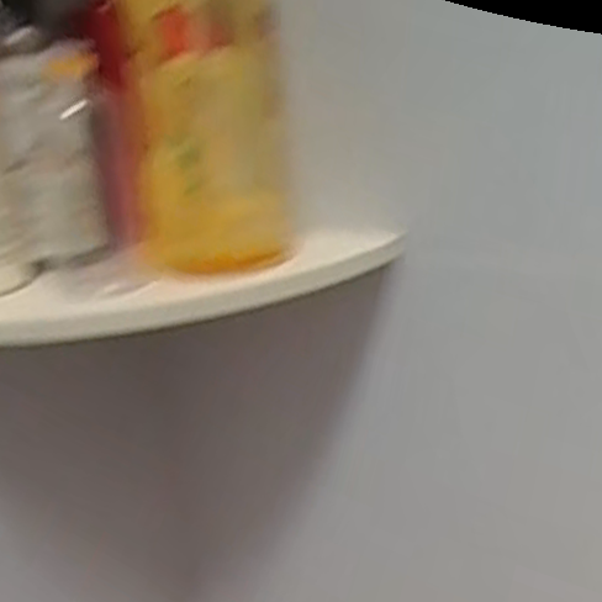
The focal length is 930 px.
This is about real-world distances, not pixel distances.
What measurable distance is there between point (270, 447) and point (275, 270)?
38.7cm

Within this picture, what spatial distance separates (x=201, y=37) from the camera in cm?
57.3

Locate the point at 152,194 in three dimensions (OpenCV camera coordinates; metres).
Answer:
(-0.090, -0.064, 0.566)

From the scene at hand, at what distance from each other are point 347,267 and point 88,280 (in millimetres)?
161

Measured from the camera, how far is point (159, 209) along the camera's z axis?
0.563m

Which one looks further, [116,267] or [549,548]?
[549,548]

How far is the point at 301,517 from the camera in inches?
37.92

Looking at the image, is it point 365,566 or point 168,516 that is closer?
point 168,516

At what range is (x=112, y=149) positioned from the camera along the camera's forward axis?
0.572m

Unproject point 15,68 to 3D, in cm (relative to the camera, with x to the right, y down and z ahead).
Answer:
(-17.4, -14.1, 56.8)

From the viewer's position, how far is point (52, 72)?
53.7cm

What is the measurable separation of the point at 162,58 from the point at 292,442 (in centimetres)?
49.4

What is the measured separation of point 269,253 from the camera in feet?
1.974

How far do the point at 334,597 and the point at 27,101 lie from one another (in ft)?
2.148

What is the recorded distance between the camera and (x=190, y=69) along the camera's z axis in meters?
0.572

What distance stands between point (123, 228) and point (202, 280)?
6.8 cm

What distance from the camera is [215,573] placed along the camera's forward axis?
909 mm

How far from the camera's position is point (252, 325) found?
2.854 ft

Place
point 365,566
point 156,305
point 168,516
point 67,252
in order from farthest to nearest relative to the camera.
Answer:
point 365,566 → point 168,516 → point 67,252 → point 156,305

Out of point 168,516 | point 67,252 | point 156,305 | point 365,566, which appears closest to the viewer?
point 156,305

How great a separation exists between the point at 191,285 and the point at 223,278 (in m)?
0.023

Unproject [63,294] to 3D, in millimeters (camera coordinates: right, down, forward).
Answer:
(-136, -4, 529)

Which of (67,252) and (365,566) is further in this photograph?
(365,566)
